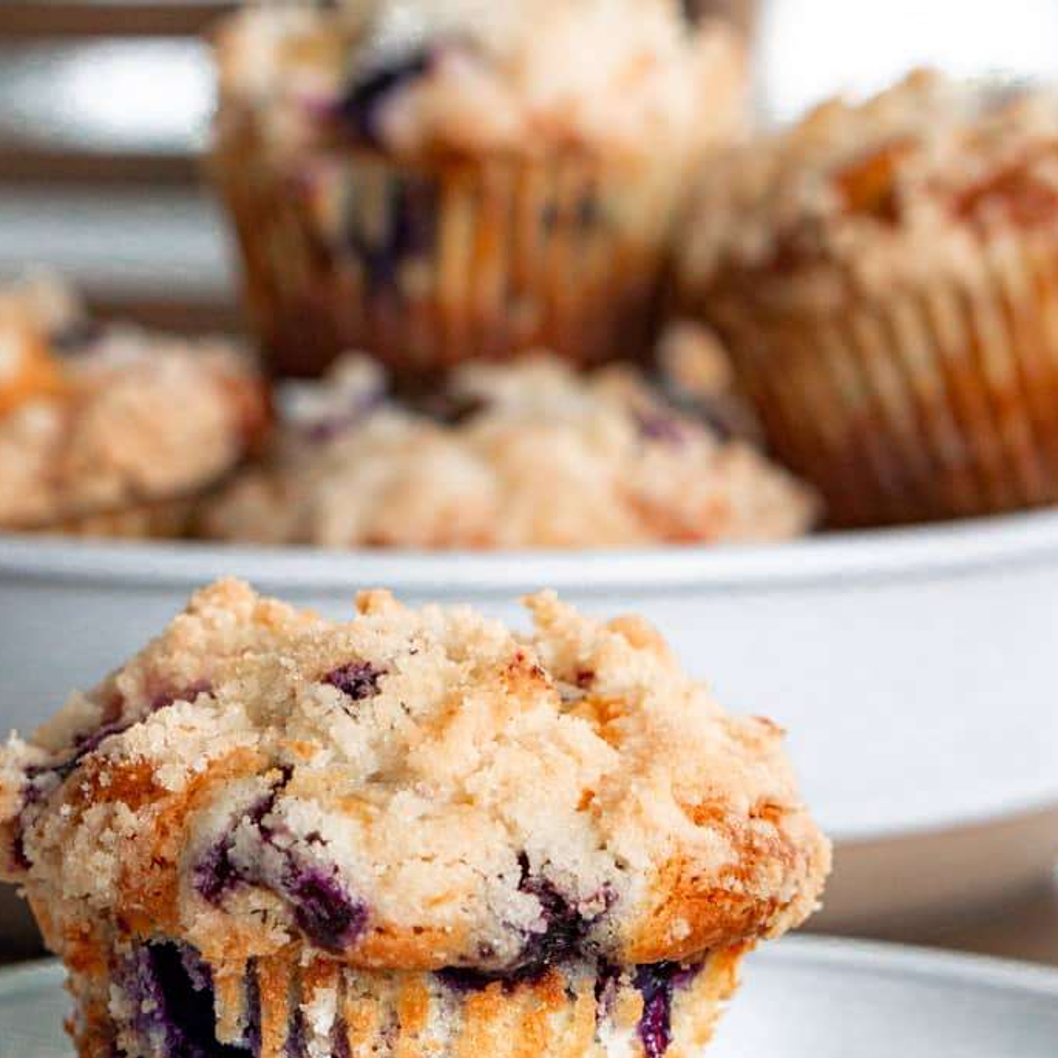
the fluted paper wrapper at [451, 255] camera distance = 59 centimeters
